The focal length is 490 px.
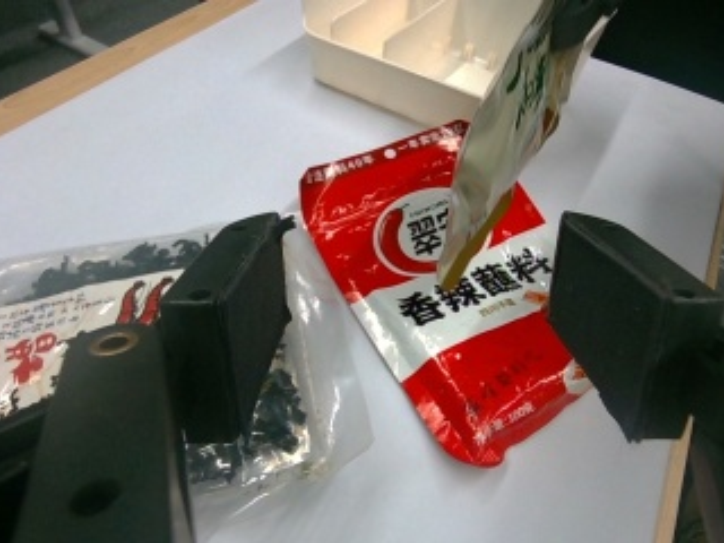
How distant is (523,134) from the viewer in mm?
199

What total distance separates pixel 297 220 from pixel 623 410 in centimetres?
28.3

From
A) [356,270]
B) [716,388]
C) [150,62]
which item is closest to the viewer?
[716,388]

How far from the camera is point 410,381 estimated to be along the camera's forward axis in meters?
0.271

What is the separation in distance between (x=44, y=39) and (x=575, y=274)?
2153mm

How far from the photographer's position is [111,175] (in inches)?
14.50

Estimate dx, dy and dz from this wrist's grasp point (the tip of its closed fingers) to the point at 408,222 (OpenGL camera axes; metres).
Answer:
(0.022, 0.029, -0.230)

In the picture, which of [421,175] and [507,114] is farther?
[421,175]

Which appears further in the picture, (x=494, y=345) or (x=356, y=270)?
(x=356, y=270)

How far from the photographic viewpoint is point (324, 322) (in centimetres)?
29.0

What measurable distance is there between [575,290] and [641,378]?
0.076 ft

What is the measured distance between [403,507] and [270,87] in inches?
14.49

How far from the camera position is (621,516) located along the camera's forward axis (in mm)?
235

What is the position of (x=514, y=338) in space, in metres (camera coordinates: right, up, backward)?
(0.088, -0.038, -0.277)

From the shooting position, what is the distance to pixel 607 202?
0.375m

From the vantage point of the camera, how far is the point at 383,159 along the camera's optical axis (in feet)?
1.148

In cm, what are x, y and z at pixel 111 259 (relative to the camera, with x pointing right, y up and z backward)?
(-14.8, 0.7, -29.9)

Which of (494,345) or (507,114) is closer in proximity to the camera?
(507,114)

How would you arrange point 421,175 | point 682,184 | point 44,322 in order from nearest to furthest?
point 44,322 → point 421,175 → point 682,184

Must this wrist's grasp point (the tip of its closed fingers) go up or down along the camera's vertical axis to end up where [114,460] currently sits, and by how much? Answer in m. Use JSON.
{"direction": "down", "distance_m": 0.025}

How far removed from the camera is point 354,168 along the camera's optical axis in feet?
1.130

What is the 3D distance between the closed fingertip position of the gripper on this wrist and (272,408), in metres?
0.159

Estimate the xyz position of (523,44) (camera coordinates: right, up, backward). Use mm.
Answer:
(58, 82, -173)

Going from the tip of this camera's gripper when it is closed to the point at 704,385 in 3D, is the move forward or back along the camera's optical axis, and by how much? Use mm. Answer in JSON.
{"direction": "back", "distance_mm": 38}

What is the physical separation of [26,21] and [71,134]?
188.0cm

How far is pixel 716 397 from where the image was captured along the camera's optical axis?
67 millimetres

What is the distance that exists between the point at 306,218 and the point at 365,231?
4.0cm
